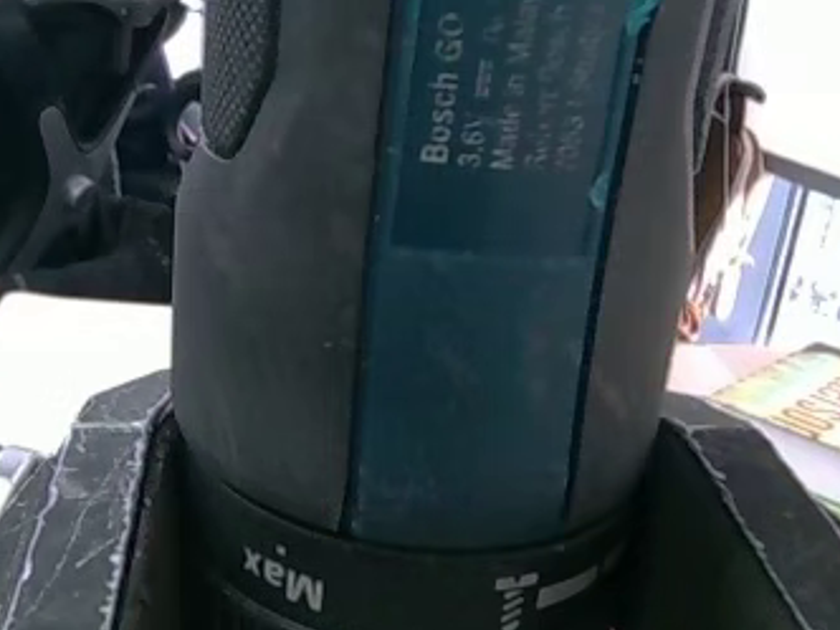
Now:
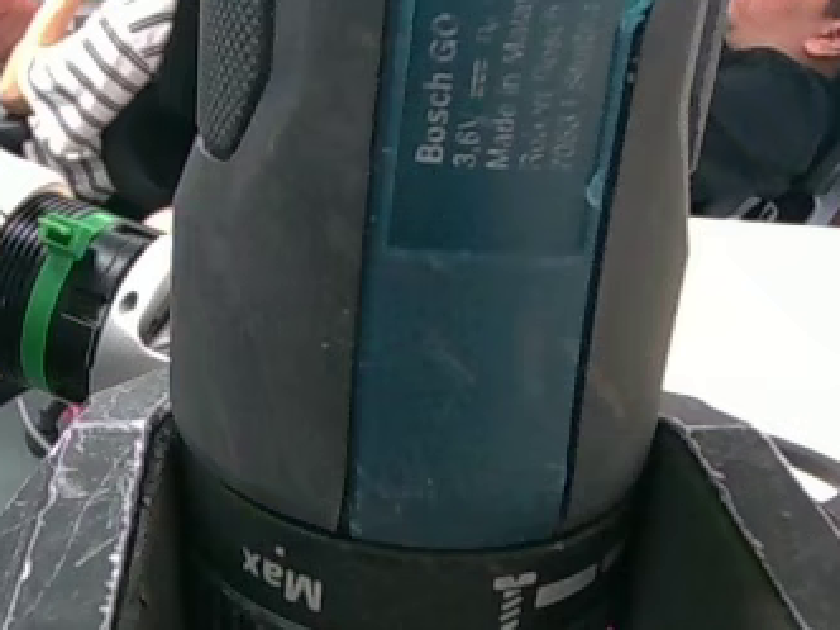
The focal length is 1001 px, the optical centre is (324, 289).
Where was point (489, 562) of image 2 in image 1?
on the gripper
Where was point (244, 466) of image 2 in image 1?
on the gripper
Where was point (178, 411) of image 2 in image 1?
on the gripper
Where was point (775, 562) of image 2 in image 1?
on the gripper
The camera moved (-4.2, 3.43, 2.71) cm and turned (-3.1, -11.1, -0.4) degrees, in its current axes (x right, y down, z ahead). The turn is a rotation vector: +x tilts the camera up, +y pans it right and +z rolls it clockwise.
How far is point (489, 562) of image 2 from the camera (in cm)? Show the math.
Same point in image 1: it moves with the camera, so can't triangulate
Depth ≈ 6.9 cm
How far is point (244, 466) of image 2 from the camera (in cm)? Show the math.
Same point in image 1: it moves with the camera, so can't triangulate
Depth ≈ 6.9 cm
